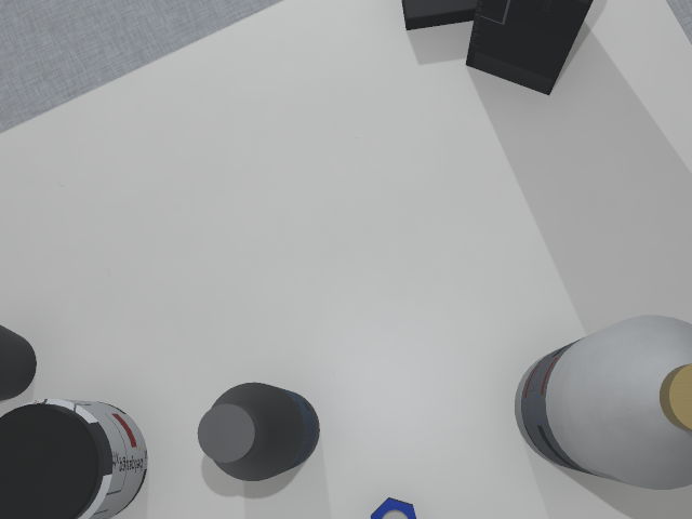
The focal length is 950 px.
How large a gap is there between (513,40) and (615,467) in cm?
33.5

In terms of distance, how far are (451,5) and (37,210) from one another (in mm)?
366

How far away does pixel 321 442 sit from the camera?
72.0 centimetres

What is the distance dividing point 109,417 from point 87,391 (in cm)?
7.4

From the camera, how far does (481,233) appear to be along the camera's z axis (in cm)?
74.0

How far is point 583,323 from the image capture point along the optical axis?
0.724 m

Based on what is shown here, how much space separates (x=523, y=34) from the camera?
2.188 ft

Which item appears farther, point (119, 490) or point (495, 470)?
point (495, 470)

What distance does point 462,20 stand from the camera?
30.08 inches

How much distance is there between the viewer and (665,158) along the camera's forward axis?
29.21 inches

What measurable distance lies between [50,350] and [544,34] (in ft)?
1.440

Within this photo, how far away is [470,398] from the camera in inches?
28.31

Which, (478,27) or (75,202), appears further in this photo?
(75,202)

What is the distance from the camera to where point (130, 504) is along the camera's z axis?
72.0 cm

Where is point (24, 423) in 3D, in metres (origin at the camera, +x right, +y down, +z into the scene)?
(-0.209, 0.106, 0.619)

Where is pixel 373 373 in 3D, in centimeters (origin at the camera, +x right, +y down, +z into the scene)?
(2.1, 8.7, 72.6)

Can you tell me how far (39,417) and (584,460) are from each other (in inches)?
13.53

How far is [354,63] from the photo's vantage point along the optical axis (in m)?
0.769

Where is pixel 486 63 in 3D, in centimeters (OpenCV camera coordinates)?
(10.9, -15.3, 74.3)

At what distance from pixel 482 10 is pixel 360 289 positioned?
226 mm

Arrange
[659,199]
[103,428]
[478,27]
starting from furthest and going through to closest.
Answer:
[659,199]
[478,27]
[103,428]

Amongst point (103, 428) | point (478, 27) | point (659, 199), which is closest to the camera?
point (103, 428)
